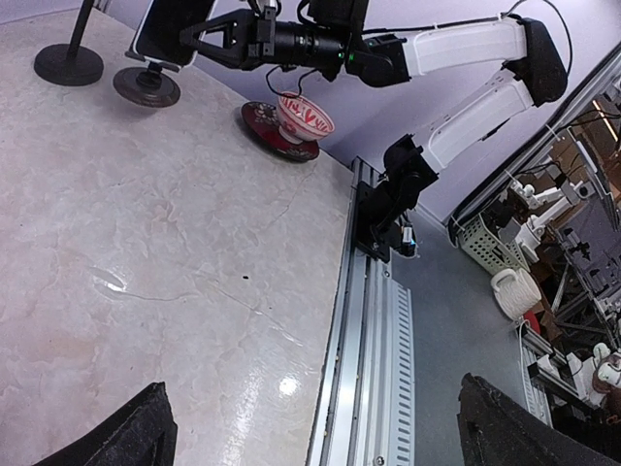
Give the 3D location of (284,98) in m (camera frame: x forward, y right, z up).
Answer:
(0.589, -0.048, 0.244)

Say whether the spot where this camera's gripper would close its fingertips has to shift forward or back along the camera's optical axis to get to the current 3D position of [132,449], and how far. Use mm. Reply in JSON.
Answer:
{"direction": "back", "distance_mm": 26}

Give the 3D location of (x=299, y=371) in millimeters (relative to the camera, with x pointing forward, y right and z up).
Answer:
(307, -12, -130)

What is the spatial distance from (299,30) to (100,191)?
11.35 inches

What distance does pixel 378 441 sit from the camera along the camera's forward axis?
29.5cm

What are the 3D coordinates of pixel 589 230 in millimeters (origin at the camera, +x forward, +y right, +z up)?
(3325, 3495, 38)

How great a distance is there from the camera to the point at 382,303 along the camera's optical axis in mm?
449

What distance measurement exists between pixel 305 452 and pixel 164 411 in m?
0.212

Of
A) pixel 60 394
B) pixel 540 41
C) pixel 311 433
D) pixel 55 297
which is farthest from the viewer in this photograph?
pixel 540 41

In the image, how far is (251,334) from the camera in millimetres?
305

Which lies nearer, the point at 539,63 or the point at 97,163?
the point at 97,163

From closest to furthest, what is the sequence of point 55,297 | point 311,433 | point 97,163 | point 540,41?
point 55,297 → point 311,433 → point 97,163 → point 540,41

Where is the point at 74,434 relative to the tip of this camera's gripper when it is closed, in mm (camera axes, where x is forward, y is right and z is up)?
(66, -157, -81)

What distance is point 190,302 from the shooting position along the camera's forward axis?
288 mm

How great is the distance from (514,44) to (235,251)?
1.467 ft

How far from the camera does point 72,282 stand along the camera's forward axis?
0.227m

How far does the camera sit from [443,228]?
790 mm

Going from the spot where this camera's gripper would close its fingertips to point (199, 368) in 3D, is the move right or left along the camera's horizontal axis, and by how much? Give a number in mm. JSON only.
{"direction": "left", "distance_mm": 91}

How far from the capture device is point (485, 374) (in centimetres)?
48.8

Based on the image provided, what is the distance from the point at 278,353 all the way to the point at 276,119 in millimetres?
444

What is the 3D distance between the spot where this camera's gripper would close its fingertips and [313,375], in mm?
235

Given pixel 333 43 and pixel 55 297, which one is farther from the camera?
pixel 333 43

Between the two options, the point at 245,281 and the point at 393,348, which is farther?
the point at 393,348

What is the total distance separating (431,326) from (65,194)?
0.499 metres

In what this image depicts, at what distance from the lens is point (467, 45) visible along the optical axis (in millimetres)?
362

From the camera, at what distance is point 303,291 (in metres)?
0.381

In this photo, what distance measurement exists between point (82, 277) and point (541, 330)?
323.4 centimetres
